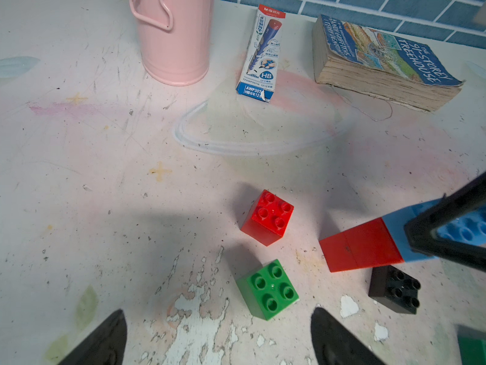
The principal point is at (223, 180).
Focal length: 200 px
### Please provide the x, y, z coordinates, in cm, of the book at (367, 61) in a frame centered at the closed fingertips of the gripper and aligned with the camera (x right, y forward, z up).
(21.6, 20.1, 23.1)

